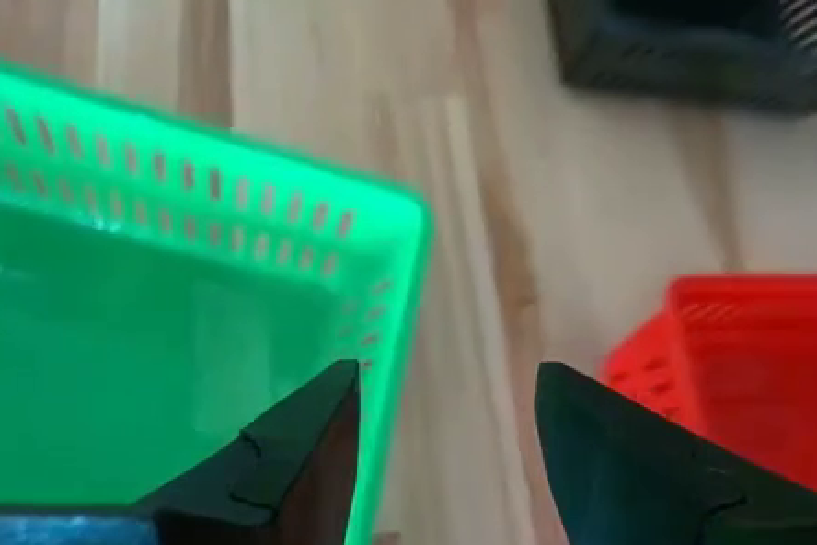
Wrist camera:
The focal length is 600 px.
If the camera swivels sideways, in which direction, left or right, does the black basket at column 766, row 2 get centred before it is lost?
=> right
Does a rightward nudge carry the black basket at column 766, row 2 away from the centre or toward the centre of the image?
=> away from the centre
